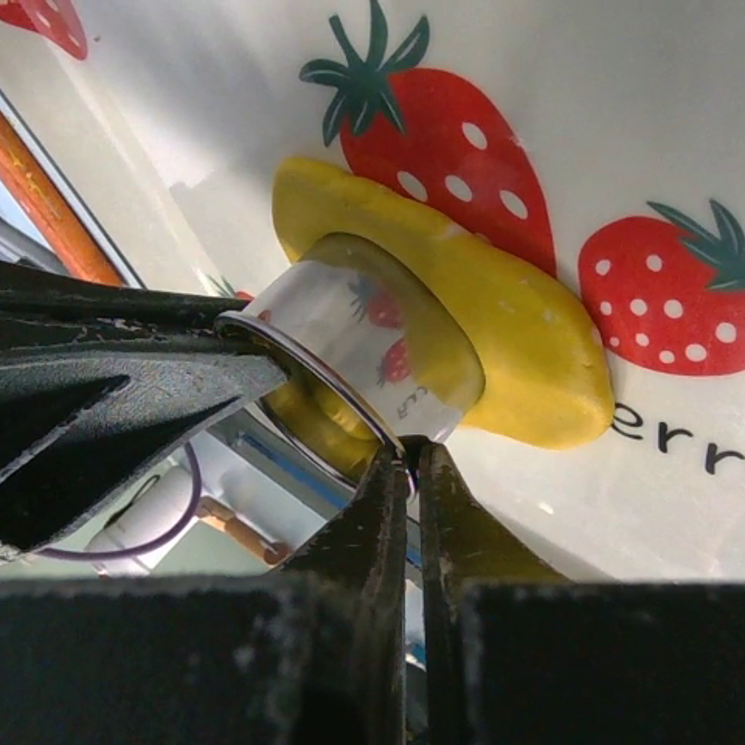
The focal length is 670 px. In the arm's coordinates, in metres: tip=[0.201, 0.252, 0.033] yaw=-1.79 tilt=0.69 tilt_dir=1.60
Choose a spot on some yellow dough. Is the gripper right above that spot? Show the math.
Yellow dough: at (544, 404)
Where the gripper would land: (456, 407)
Gap right in the picture ≈ 0.018 m
Gap up in the picture ≈ 0.012 m
Picture right, in the arm's axes = (cos(yaw), sin(yaw)) = (cos(-1.79), sin(-1.79)) = (-0.217, -0.976)
Picture up, in the arm's axes = (-sin(yaw), cos(yaw)) = (0.976, -0.217)
Move = gap right × picture right + gap up × picture up = 0.018 × (-0.217, -0.976) + 0.012 × (0.976, -0.217) = (0.008, -0.020) m
New position = tip + move = (0.201, 0.252) + (0.008, -0.020) = (0.209, 0.232) m
Length of the move = √(0.008² + (-0.020)²) = 0.022 m
Lined up (within 0.02 m)? 0.022 ≥ 0.02, so no
